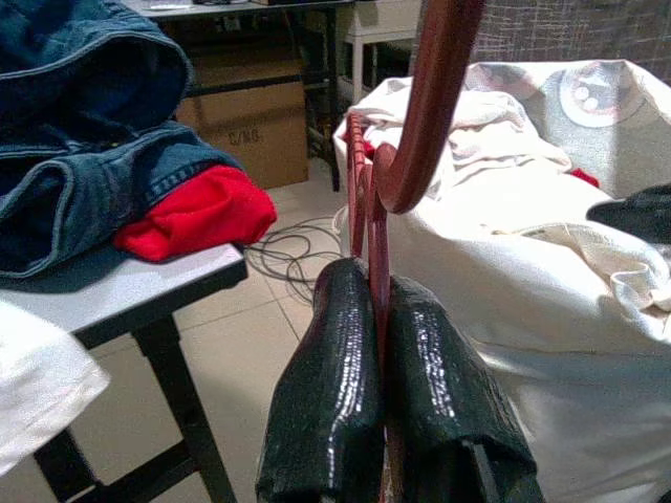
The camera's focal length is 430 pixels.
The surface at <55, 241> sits 21.0 centimeters from the camera.
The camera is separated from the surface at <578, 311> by 25.2 centimeters.
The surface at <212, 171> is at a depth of 29.7 centimeters.
